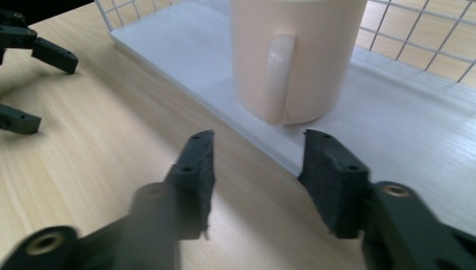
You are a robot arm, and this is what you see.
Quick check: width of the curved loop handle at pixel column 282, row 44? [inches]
0.5 inches
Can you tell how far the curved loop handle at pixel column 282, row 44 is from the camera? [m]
0.126 metres
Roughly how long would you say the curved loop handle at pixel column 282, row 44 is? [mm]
50 millimetres
